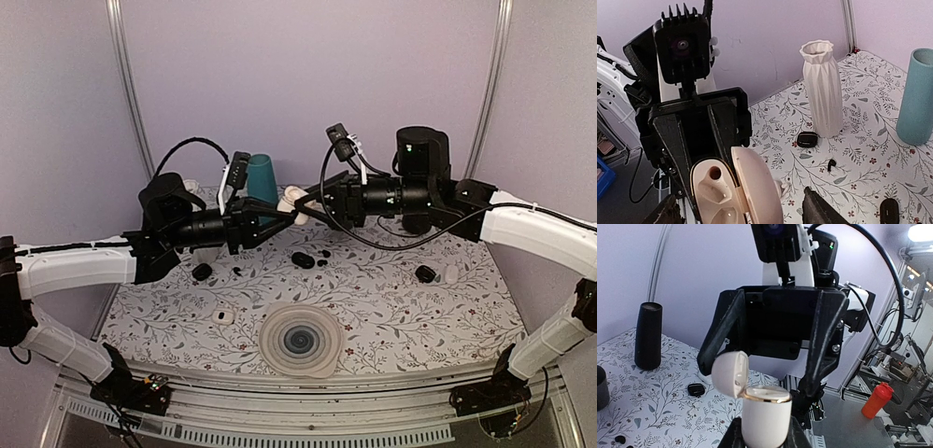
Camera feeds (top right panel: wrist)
would 10 cm of forward travel leave the gripper short of the white ribbed vase at 822,88 Yep.
What horizontal-and-vertical displacement aligns the gripper with the case at 722,211? Give it in cm. Tell me briefly. 1 cm to the left and 1 cm down.
Need the left-right offset of the white ribbed vase at 822,88 wrt the fingertips. Give it in cm. Tell me briefly. Probably 17 cm to the right.
